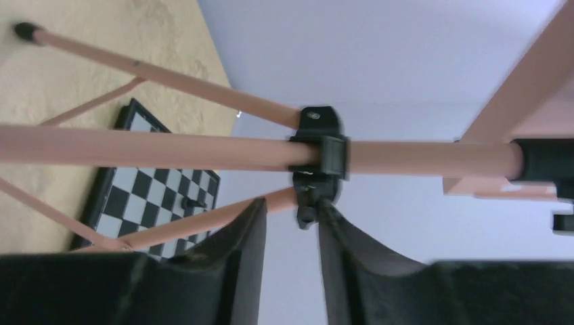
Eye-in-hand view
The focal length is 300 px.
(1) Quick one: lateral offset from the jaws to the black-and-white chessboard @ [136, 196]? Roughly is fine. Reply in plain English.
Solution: Lining my fingers up with the black-and-white chessboard @ [136, 196] takes a sideways move of 0.22 metres left.
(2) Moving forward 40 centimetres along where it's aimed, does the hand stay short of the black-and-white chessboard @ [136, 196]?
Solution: no
